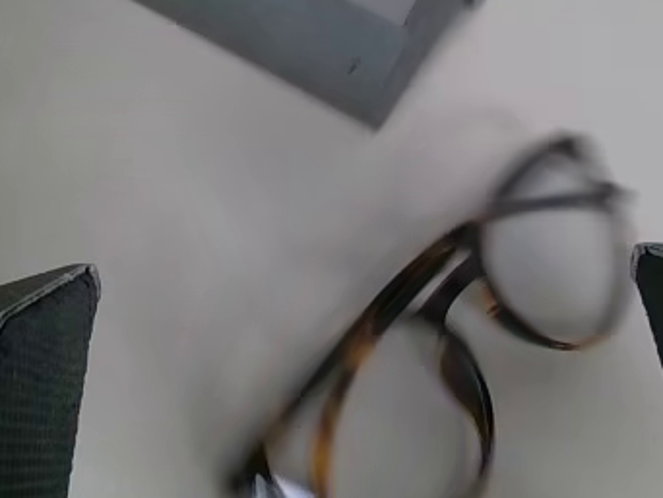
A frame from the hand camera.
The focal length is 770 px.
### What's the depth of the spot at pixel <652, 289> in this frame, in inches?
That's 4.0in.

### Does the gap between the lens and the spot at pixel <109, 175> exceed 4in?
Yes

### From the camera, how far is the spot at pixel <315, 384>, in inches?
The camera is 6.9in from the spot at pixel <315, 384>.

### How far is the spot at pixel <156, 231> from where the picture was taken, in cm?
The depth is 18.8cm.

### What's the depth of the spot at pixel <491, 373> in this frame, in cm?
The spot at pixel <491, 373> sits about 18.1cm away.

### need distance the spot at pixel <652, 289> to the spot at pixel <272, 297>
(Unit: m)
Estimated: 0.100m.

